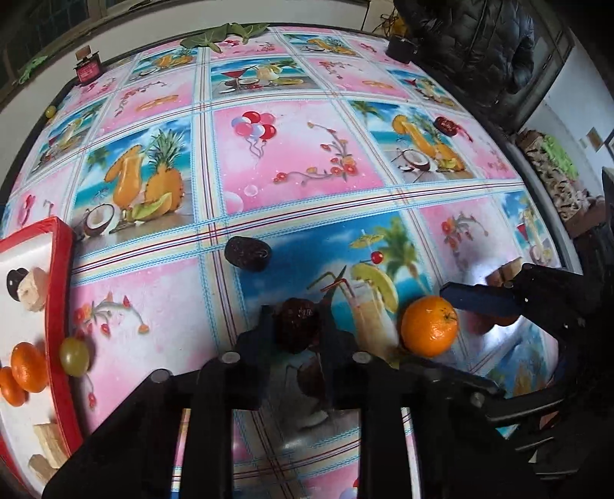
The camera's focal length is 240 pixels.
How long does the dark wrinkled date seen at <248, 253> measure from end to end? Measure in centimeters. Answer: 2.6
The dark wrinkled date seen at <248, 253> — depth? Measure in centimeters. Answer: 12.6
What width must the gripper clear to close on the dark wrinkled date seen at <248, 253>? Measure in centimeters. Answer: 1.8
